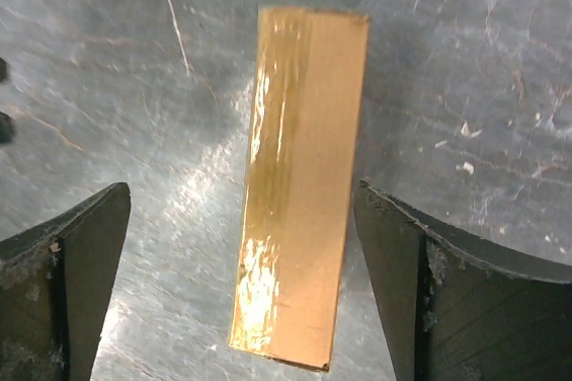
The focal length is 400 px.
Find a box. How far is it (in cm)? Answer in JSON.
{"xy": [312, 52], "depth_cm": 19.3}
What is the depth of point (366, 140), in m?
0.28
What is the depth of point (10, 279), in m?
0.07
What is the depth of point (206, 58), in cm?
30.6
